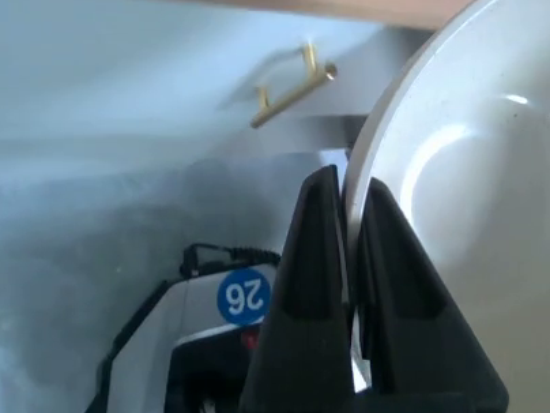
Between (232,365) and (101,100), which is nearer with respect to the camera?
(101,100)

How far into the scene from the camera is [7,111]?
1.096ft

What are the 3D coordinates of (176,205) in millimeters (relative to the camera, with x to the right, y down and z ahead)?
(-206, -3, 955)

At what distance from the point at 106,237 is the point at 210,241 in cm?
21.0

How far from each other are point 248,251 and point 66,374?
16.64 inches

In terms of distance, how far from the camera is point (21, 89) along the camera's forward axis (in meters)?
0.290

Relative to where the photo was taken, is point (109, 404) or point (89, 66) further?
point (109, 404)

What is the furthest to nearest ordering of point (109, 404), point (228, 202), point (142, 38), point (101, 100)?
point (228, 202), point (109, 404), point (101, 100), point (142, 38)

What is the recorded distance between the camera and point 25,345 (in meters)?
0.824

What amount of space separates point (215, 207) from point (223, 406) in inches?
16.37

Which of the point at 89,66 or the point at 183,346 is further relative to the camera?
the point at 183,346

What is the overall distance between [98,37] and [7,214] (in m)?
0.709

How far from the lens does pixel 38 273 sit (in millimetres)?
837

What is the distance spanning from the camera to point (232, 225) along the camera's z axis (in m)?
1.011

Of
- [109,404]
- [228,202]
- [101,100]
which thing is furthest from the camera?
[228,202]

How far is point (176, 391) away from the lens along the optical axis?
72.1 centimetres

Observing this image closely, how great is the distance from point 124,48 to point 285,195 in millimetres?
839

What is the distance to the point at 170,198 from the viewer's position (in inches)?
37.44

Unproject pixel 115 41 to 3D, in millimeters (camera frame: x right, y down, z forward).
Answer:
(-83, -86, 237)

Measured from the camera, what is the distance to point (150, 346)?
2.288 feet

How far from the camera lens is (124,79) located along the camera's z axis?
0.300 meters

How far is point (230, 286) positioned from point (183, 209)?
286mm

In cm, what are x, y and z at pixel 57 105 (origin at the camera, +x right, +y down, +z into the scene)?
(-15.9, -7.4, 33.9)
